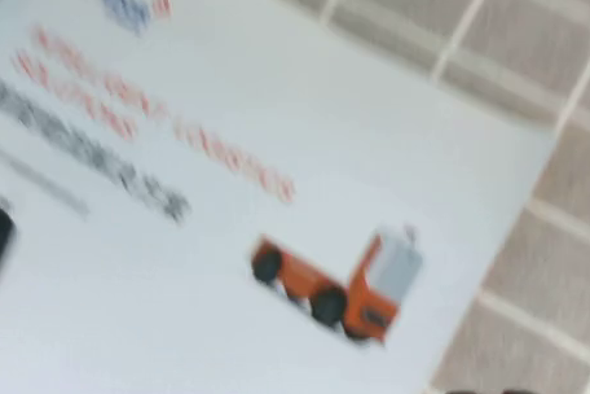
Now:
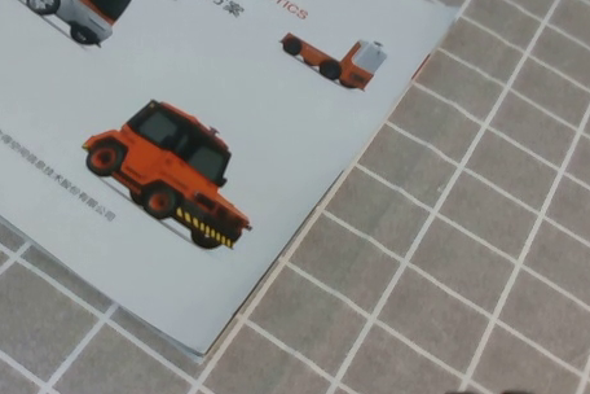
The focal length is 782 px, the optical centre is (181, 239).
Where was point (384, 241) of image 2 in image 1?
out of view
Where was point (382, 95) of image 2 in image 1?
[417, 345]
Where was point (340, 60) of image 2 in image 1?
[346, 280]
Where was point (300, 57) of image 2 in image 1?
[280, 286]
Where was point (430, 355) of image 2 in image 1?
out of view
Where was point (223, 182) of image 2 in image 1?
out of view
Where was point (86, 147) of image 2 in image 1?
out of view
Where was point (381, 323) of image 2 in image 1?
out of view
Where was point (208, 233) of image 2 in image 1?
out of view
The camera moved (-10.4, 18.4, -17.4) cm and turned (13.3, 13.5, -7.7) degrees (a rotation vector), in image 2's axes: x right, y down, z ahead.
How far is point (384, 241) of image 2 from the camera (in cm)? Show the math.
Match in image 1: out of view, so can't triangulate
Depth by eye ≈ 38.6 cm
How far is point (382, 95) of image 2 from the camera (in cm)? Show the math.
Match in image 1: (417, 345)
Lens distortion: small
Corrected for the turn = (417, 345) rotated by (-13.3, -13.5, 7.7) degrees = (205, 551)
Parallax in y = 551 − 95 = 456 px
Pixels from centre = 551 − 239 = 312 px
Depth = (focal length × move down − pixels from centre × move ahead) ÷ parallax = (782 × 18.4 − 312 × (-17.4)) ÷ 456 = (14388.8 − (-5428.8)) ÷ 456 = 19817.6 ÷ 456 = 43.5 cm
